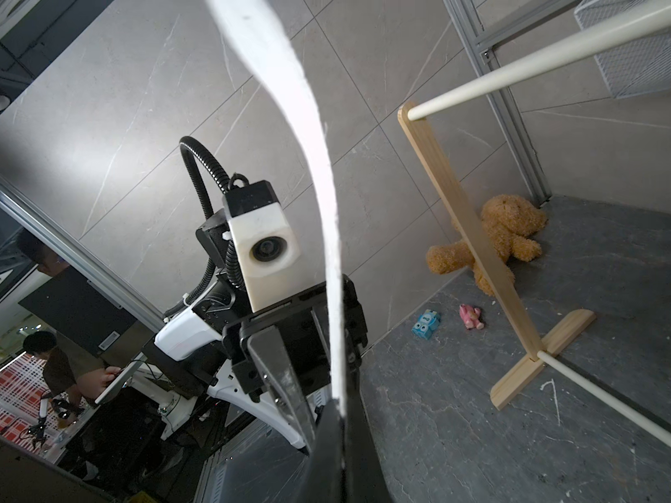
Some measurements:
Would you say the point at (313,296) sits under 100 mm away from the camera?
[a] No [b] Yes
a
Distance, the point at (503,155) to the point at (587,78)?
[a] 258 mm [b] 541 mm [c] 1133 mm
a
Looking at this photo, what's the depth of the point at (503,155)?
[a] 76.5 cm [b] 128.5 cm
a
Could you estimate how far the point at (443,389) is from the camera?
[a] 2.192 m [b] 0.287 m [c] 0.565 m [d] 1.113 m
c
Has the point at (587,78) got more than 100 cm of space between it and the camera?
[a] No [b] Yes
a
